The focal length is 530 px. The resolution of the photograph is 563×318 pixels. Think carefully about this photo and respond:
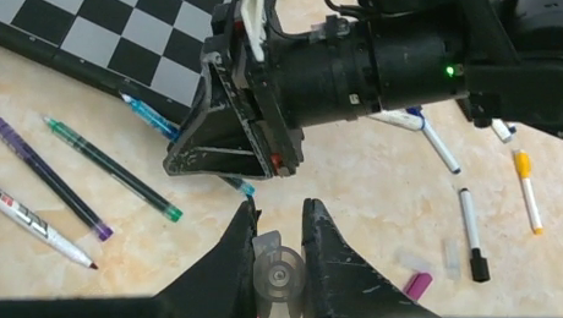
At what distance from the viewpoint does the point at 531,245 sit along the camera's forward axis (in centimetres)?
61.1

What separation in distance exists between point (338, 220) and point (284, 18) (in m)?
0.230

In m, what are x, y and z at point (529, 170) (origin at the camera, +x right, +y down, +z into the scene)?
(0.311, 0.014, 0.660)

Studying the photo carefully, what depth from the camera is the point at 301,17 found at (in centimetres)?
58.2

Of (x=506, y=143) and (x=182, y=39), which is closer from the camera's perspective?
(x=182, y=39)

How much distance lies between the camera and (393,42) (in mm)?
285

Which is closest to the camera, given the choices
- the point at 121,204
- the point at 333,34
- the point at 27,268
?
the point at 333,34

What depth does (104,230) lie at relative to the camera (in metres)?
0.360

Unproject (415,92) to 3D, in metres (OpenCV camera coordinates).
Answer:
(0.075, -0.037, 0.294)

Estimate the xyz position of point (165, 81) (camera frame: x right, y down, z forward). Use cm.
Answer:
(-9.3, -6.3, 42.5)

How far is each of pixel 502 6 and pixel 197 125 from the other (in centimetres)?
19.1

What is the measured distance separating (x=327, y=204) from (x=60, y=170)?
22.8 centimetres

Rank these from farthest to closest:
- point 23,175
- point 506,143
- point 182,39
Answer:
1. point 506,143
2. point 182,39
3. point 23,175

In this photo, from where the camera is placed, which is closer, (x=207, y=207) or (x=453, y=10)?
(x=453, y=10)

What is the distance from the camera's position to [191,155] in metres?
0.360

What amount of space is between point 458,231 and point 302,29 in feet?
0.893

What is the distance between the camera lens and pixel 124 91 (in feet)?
1.309

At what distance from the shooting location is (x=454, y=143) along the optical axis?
24.52 inches

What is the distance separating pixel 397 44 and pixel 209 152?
143 mm

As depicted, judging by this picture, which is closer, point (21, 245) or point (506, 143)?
point (21, 245)

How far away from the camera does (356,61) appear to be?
0.960 ft

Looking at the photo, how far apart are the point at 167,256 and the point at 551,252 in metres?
0.469

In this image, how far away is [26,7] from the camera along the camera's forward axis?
391mm
